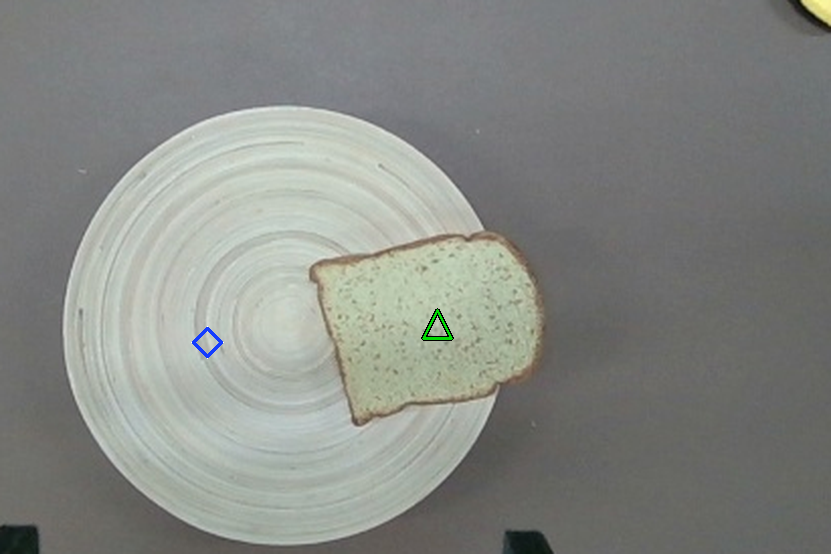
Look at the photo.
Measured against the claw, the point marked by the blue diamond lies left.
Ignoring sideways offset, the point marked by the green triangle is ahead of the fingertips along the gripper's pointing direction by 34.9 cm.
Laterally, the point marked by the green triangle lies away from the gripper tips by 8.4 cm right.
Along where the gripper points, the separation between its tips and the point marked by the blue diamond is 38.6 cm.
